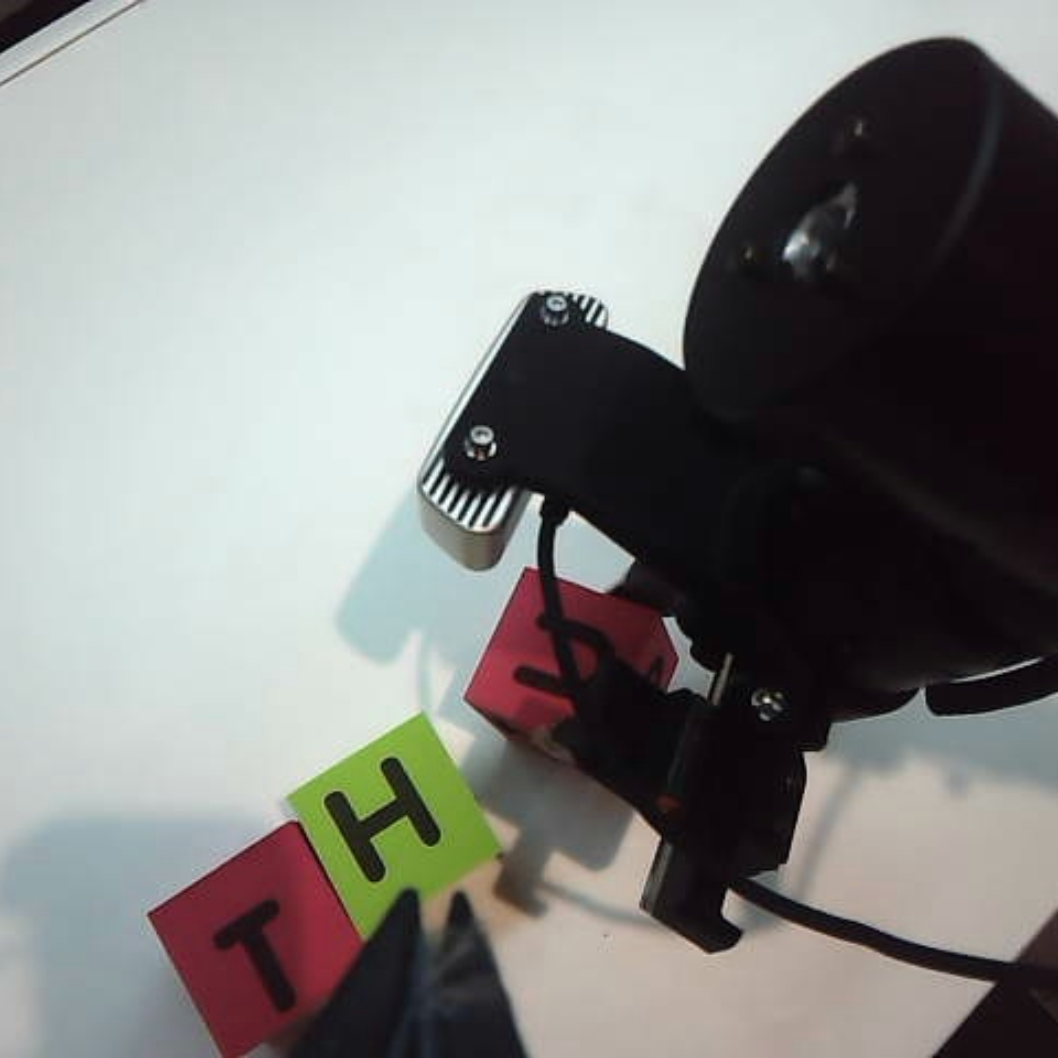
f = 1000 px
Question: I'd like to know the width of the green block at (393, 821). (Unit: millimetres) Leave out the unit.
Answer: 50

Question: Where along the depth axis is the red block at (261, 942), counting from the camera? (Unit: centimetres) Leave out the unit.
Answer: 30.6

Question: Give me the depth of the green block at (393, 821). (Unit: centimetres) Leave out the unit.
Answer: 31.9

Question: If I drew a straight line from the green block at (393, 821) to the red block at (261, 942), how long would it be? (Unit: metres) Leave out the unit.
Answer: 0.052

